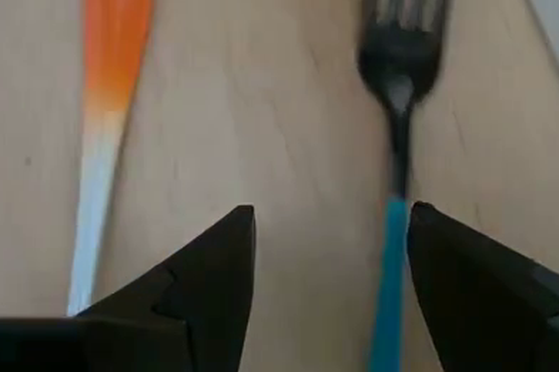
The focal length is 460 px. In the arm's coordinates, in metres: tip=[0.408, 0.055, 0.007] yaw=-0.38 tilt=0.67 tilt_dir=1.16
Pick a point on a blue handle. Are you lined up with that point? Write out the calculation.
Blue handle: pixel (390, 290)
Spot straight below the gripper: (330, 229)
Error right in the picture ≈ 0.015 m
Error up in the picture ≈ -0.016 m
Picture right, in the arm's axes = (cos(yaw), sin(yaw)) = (cos(-0.38), sin(-0.38)) = (0.929, -0.371)
Picture up, in the arm's axes = (-sin(yaw), cos(yaw)) = (0.371, 0.929)
Move = error right × picture right + error up × picture up = 0.015 × (0.929, -0.371) + (-0.016) × (0.371, 0.929) = (0.008, -0.020) m
Goal = tip + move = (0.408, 0.055) + (0.008, -0.020) = (0.416, 0.035) m
Length of the move = √(0.008² + (-0.020)²) = 0.022 m
Lined up (within 0.02 m)? 0.022 ≥ 0.02, so no
